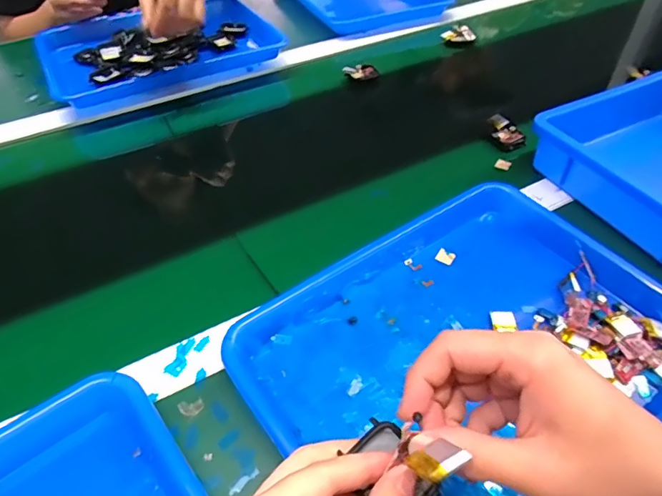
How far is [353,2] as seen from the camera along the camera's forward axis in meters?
1.11

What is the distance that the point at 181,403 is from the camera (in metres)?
0.36

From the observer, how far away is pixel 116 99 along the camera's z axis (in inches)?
25.39

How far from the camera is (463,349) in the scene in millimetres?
228

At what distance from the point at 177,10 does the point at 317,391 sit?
0.48 metres

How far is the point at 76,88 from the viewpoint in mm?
634

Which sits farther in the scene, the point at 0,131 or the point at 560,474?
the point at 0,131

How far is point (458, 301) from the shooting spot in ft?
1.38

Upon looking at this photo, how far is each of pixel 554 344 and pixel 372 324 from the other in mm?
199

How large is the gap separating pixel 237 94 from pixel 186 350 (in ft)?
1.57

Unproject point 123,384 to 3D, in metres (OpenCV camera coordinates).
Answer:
(-0.148, 0.097, 0.340)

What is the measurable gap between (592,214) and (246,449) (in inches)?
16.04

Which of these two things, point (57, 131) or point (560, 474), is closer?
point (560, 474)

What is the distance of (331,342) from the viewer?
15.37 inches

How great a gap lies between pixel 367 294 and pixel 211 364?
5.66 inches

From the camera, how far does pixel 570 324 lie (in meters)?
0.39

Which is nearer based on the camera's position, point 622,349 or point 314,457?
point 314,457

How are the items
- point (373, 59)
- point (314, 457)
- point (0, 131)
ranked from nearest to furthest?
point (314, 457)
point (0, 131)
point (373, 59)

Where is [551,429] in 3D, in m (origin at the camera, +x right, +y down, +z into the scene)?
(0.096, 0.079, 0.209)

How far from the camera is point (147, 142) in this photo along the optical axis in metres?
0.69

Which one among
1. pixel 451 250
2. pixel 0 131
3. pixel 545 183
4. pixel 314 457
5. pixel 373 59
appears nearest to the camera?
pixel 314 457

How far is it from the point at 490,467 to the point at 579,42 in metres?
1.39

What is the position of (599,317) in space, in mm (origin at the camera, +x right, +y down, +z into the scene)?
(220, 57, 393)
